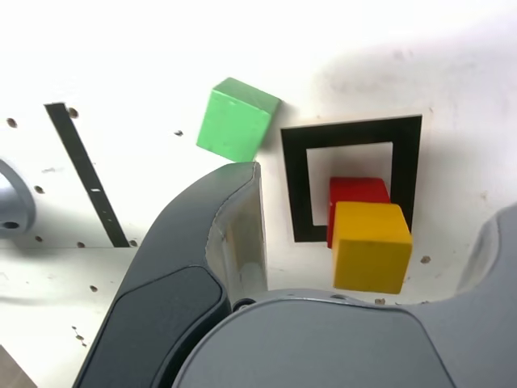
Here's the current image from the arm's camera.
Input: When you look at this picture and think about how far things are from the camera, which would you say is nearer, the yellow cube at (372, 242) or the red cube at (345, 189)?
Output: yellow cube
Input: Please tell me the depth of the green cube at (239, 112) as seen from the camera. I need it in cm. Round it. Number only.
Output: 19
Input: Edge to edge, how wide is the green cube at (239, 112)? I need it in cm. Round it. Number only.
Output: 4
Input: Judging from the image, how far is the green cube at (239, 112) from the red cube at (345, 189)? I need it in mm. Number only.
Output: 95
